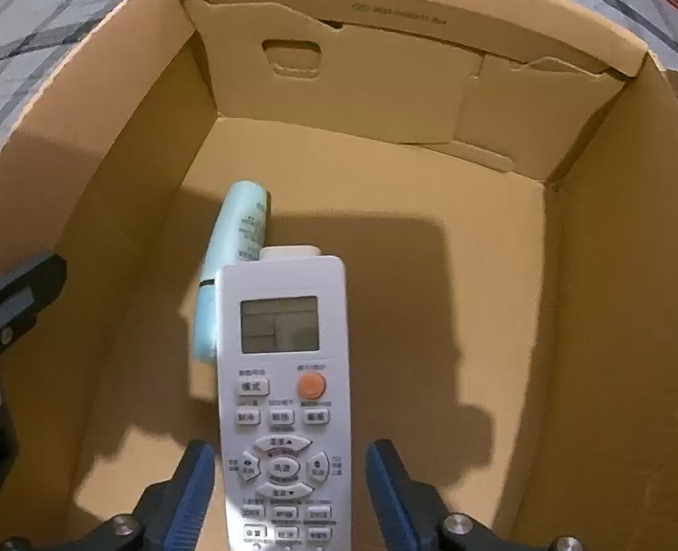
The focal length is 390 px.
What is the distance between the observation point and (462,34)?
14.0cm

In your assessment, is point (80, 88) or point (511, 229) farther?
point (511, 229)

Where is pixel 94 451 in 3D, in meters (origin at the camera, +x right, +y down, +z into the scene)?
(-0.119, 0.082, 0.148)

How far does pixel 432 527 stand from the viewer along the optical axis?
7.1 centimetres

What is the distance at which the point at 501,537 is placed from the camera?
0.445 ft

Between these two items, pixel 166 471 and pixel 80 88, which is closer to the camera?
pixel 80 88

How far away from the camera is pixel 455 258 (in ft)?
0.611

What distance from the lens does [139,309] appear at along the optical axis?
17.6 centimetres

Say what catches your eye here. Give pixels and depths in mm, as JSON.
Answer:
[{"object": "teal bottle", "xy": [235, 239], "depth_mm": 164}, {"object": "white remote control", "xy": [283, 366], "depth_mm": 126}]

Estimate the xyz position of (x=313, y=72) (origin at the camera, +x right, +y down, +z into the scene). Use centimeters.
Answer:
(-1.0, -10.7, 18.4)

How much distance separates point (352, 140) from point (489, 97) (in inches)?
3.22

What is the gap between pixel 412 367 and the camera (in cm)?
16.6

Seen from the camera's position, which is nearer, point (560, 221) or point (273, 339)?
point (273, 339)

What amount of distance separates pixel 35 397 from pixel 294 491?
0.110m

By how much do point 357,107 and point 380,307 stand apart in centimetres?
10.8

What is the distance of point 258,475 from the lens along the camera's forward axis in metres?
0.119

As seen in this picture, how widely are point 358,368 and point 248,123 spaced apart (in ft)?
0.517

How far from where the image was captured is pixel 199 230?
0.193 metres
